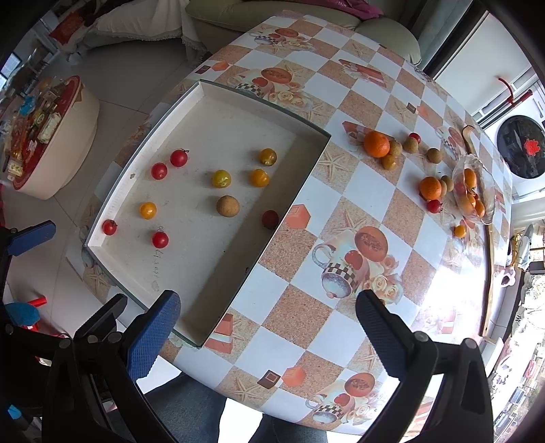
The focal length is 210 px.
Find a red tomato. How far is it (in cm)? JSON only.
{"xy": [159, 169], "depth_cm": 22.9}
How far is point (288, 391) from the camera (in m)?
0.217
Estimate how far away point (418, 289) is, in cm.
23.8
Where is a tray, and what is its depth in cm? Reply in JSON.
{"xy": [224, 126], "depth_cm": 25.8}
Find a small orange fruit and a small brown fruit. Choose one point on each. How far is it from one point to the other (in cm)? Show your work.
Small orange fruit: at (375, 142), depth ≈ 23.3 cm
Small brown fruit: at (228, 205), depth ≈ 22.1 cm
Gap in the image plane ≈ 20.6 cm
Depth gap = 23.3 - 22.1 = 1.2 cm
Straight-line distance = sqrt(gap in the image plane^2 + depth gap^2) = sqrt(20.6^2 + 1.2^2) = 20.6 cm
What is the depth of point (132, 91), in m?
0.900
